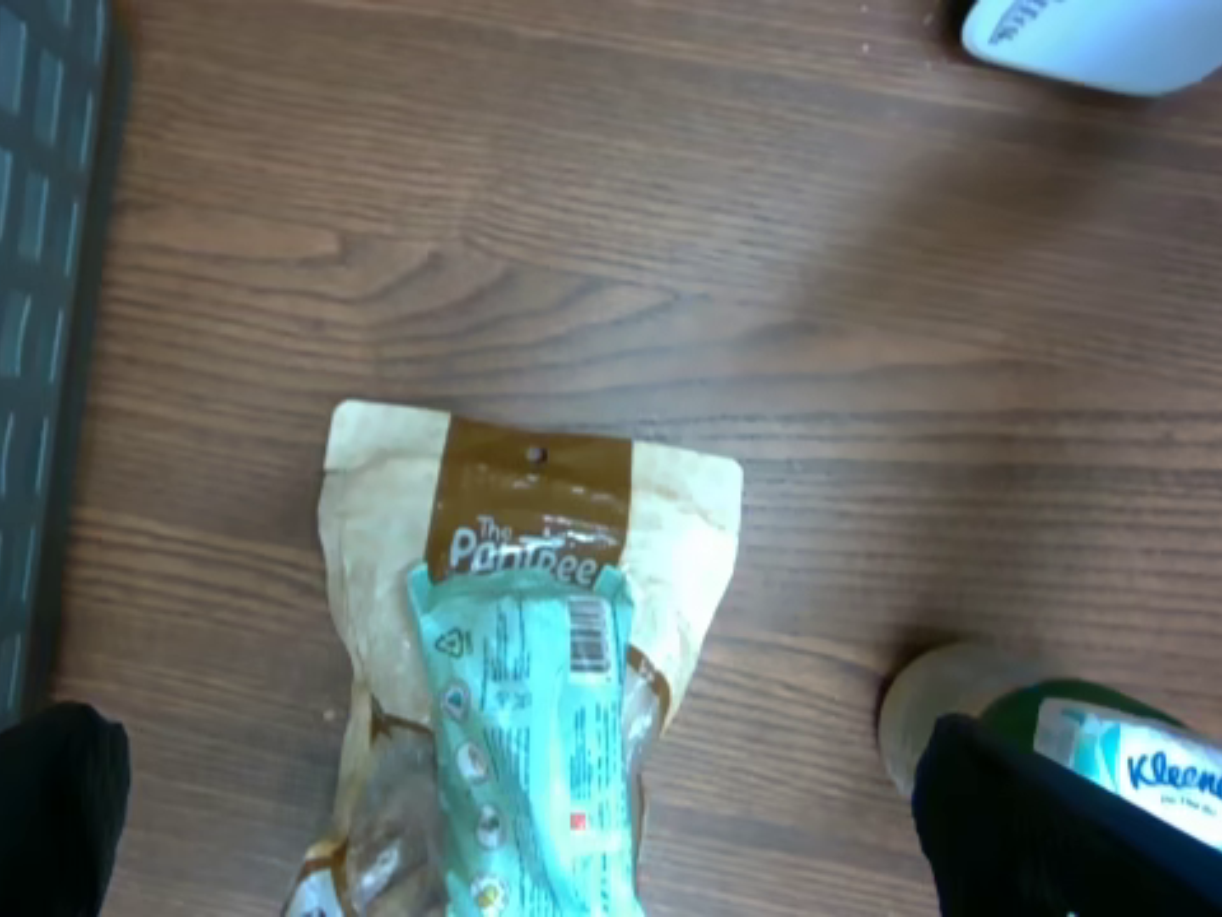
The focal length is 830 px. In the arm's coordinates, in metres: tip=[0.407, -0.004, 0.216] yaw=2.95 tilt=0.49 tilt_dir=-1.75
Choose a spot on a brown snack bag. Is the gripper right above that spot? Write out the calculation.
Brown snack bag: pixel (535, 551)
Where the gripper would land: (511, 582)
Offset right in the picture ≈ 0.008 m
Offset up in the picture ≈ 0.009 m
Picture right, in the arm's axes = (cos(yaw), sin(yaw)) = (cos(2.95), sin(2.95)) = (-0.982, 0.190)
Picture up, in the arm's axes = (-sin(yaw), cos(yaw)) = (-0.190, -0.982)
Move = offset right · picture right + offset up · picture up = 0.008 · (-0.982, 0.190) + 0.009 · (-0.190, -0.982) = (-0.010, -0.007) m
Target = tip + move = (0.407, -0.004) + (-0.010, -0.007) = (0.397, -0.011) m
Distance to move = √((-0.010)² + (-0.007)²) = 0.012 m
Lined up (within 0.02 m)? 0.012 < 0.02, so yes
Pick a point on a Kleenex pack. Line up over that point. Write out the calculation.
Kleenex pack: pixel (1157, 762)
Where the gripper would land: (511, 582)
Offset right in the picture ≈ 0.161 m
Offset up in the picture ≈ -0.035 m
Picture right, in the arm's axes = (cos(yaw), sin(yaw)) = (cos(2.95), sin(2.95)) = (-0.982, 0.190)
Picture up, in the arm's axes = (-sin(yaw), cos(yaw)) = (-0.190, -0.982)
Move = offset right · picture right + offset up · picture up = 0.161 · (-0.982, 0.190) + (-0.035) · (-0.190, -0.982) = (-0.151, 0.065) m
Target = tip + move = (0.407, -0.004) + (-0.151, 0.065) = (0.256, 0.061) m
Distance to move = √((-0.151)² + 0.065²) = 0.164 m
Lined up before the move (within 0.02 m)? 0.164 ≥ 0.02, so no
